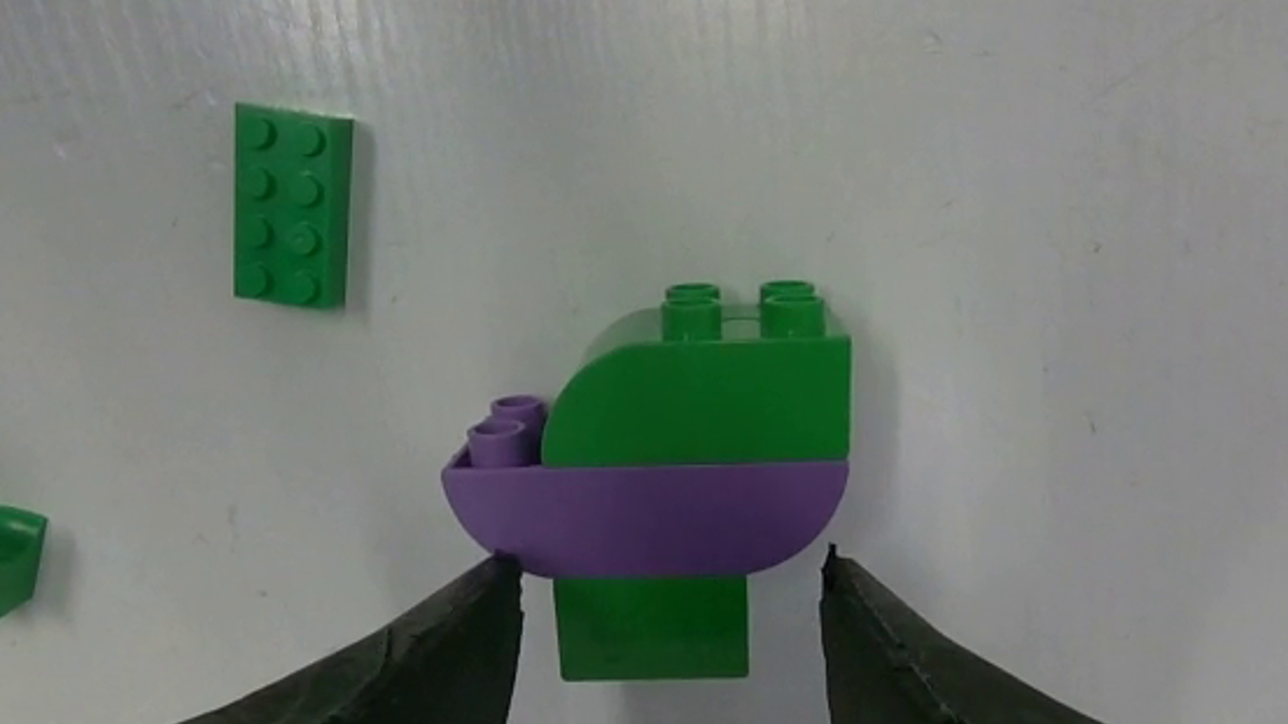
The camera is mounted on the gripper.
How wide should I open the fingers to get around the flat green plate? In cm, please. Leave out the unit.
1.8
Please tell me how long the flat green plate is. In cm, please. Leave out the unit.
3.1
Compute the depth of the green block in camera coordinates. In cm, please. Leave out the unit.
15.0
